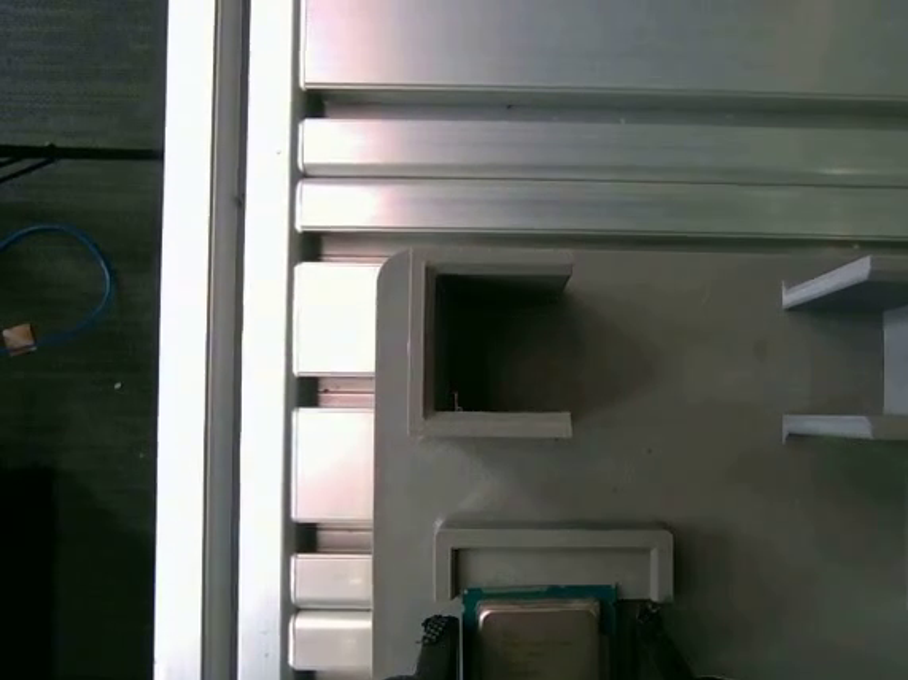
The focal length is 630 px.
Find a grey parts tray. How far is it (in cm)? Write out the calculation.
Pixel: (673, 353)
Edge pixels: (376, 496), (907, 506)
Apparent span = √((907 − 376)² + (506 − 496)²) = 531 px
True span ≈ 14.1 cm
Depth = focal length × true span ÷ apparent span = 630 × 14.1 ÷ 531 = 16.7 cm
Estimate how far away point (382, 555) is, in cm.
16.3
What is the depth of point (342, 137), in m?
0.173
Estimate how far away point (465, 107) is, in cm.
17.7
